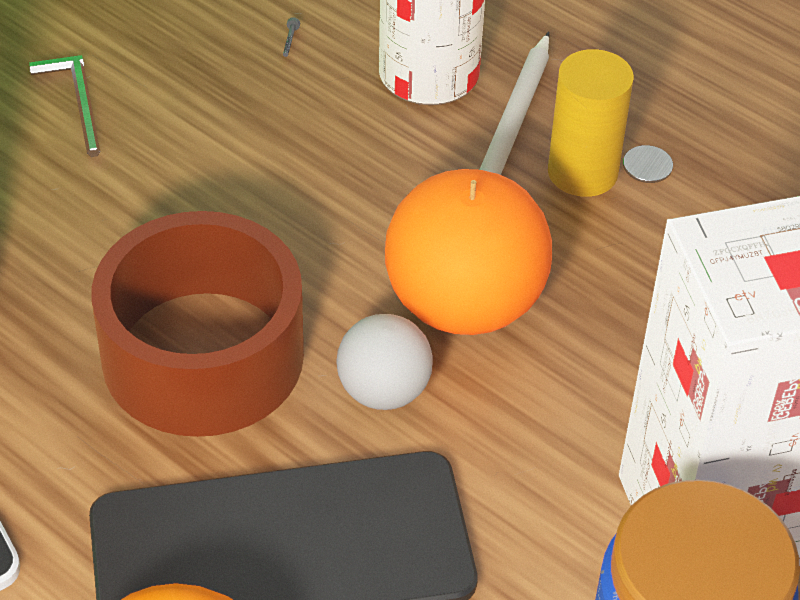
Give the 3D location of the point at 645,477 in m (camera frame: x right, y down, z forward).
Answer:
(0.103, 0.074, 0.786)

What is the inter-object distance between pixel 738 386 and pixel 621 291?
8.55 inches

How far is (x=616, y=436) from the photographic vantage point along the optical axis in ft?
2.753

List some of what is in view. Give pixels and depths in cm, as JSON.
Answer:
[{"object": "pen", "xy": [516, 108], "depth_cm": 96.1}, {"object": "bolt", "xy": [292, 27], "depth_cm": 100.6}]

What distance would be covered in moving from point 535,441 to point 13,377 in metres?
0.238

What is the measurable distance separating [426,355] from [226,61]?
9.80 inches

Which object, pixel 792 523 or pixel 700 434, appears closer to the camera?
pixel 700 434

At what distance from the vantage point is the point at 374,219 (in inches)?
36.32

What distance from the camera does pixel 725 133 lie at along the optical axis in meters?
0.968

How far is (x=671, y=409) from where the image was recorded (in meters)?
0.735

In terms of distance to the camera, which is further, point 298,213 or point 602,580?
point 298,213

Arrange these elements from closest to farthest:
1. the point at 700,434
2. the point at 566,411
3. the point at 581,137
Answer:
the point at 700,434 < the point at 566,411 < the point at 581,137

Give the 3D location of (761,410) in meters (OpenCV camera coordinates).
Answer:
(0.134, 0.041, 0.698)

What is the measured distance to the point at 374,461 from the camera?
2.680ft

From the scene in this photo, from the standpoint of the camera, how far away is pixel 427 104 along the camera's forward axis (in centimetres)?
97.1

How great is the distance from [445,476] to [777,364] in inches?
7.33

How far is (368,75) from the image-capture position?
99.0cm

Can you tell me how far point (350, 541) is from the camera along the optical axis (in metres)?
0.790
